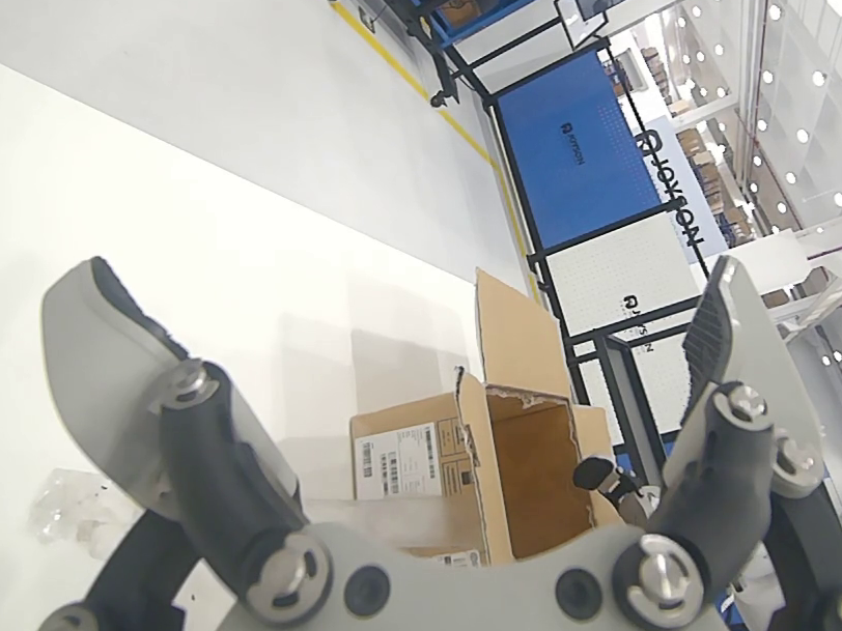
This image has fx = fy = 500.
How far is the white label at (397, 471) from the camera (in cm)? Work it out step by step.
Actual size ≈ 5.8 cm
Edges: (394, 431), (399, 495)
Apparent size = √((399 − 394)² + (495 − 431)²) = 64 px
Distance from the camera = focal length × actual size / apparent size = 500 × 5.8 / 64 = 45.3 cm
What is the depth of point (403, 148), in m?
2.523
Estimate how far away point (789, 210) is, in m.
5.798
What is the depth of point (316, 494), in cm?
45.4
